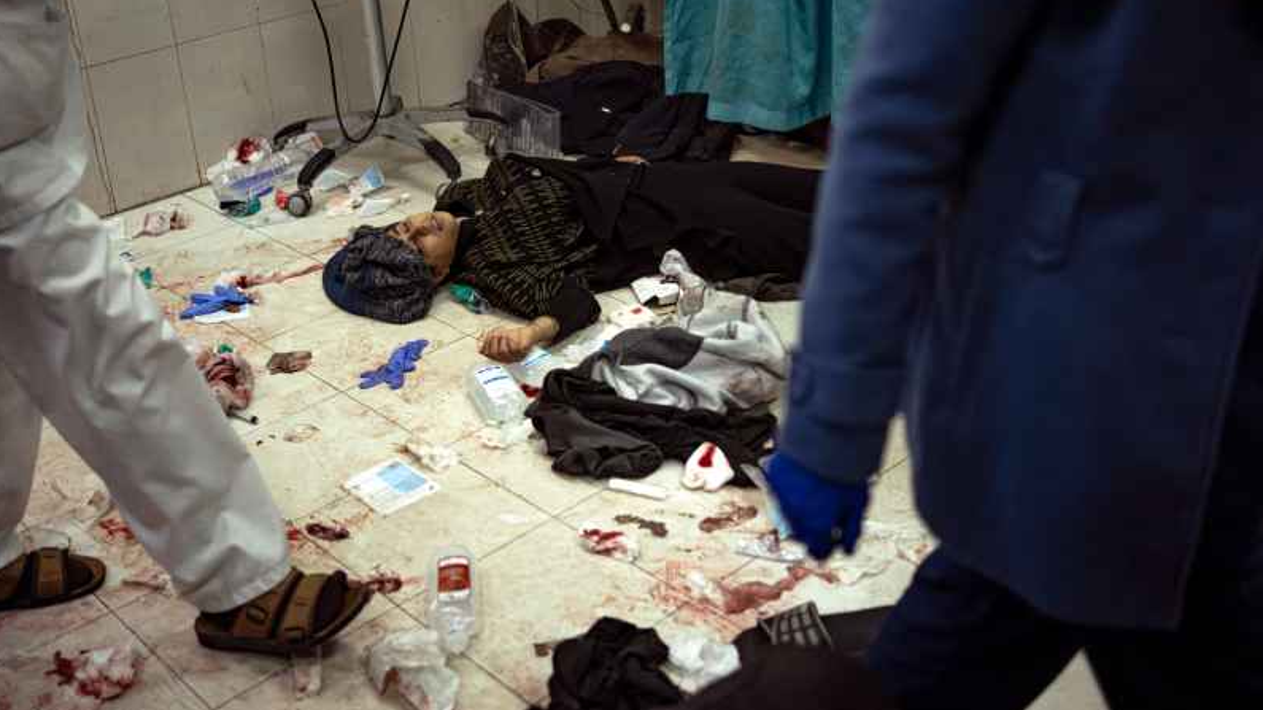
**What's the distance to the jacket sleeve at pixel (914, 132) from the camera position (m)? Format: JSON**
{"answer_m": 1.94}

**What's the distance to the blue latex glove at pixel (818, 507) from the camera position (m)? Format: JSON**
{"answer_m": 2.06}

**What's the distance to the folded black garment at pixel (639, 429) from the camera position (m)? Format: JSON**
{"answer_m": 3.29}

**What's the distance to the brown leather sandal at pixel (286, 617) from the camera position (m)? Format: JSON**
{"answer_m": 2.81}

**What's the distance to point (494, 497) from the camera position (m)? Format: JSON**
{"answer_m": 3.21}

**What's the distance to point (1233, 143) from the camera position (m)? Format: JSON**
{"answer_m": 1.92}

